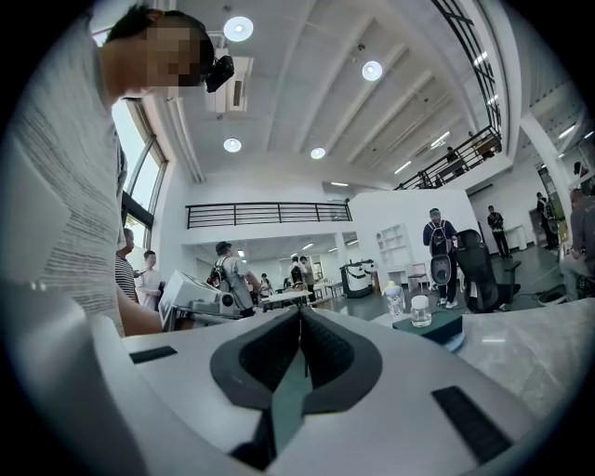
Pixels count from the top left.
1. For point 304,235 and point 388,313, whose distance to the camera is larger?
point 304,235
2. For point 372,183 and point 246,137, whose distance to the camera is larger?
point 372,183
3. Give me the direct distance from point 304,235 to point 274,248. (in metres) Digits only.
1.43
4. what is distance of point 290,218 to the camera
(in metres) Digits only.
4.80
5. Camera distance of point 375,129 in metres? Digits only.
4.12
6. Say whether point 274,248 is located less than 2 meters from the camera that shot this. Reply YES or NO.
NO
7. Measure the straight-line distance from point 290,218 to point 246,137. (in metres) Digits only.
3.26
